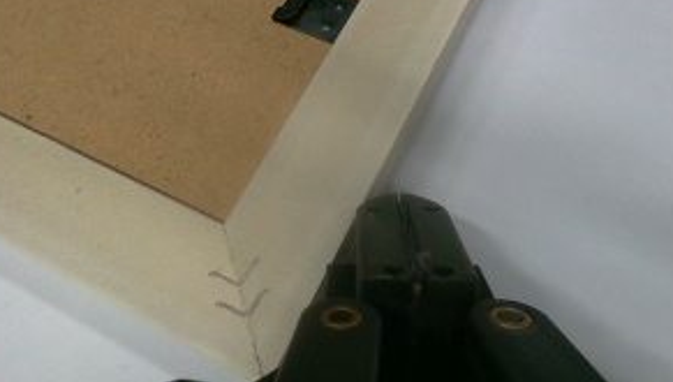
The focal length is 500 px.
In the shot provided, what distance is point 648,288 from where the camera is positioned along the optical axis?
0.435 ft

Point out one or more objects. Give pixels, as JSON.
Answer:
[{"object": "small black clip", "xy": [313, 5]}, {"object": "mitred joint", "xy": [239, 274]}]

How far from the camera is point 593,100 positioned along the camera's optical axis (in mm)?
154

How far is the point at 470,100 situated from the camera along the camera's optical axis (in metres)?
0.158

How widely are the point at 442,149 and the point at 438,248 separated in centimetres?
6.8

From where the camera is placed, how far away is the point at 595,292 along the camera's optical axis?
0.133 meters

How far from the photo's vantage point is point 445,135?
15.2cm

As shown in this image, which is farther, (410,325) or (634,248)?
(634,248)

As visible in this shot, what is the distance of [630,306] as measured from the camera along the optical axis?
131mm

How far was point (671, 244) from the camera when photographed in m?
0.136

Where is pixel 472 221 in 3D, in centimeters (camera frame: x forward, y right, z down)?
(14.4, 3.9, 0.9)

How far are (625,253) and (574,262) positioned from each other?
0.014m

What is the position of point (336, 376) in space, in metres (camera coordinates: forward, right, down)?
(0.060, 0.000, 0.023)

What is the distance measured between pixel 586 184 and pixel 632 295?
0.108ft

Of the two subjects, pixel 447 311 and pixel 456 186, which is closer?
pixel 447 311

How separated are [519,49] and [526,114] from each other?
24mm

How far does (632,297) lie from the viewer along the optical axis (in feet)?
0.433

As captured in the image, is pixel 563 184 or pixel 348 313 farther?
pixel 563 184
